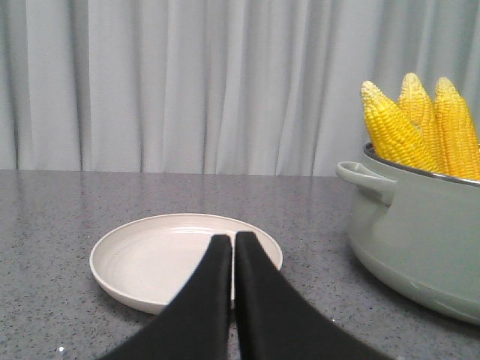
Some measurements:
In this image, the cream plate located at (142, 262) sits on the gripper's left.
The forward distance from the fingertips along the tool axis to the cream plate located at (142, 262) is 9.3in.
